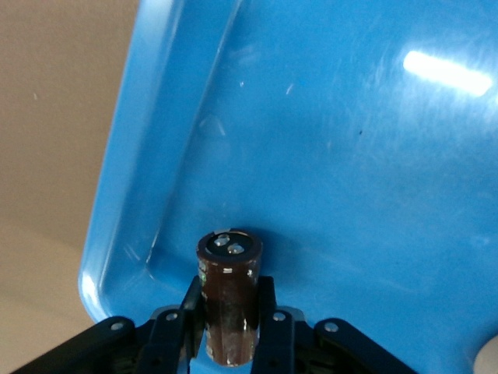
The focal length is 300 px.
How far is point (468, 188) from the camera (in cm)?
12.9
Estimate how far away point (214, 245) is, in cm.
13.9
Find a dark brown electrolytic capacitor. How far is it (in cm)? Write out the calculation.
Position in the image: (229, 266)
Edge pixels: (204, 298), (257, 298)
Size in the image = 257 - 204 = 53 px
Actual size ~ 2.4 cm
Distance from the camera = focal length * actual size / size in the image = 300 * 2.4 / 53 = 13.6 cm
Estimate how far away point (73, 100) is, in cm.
14.8
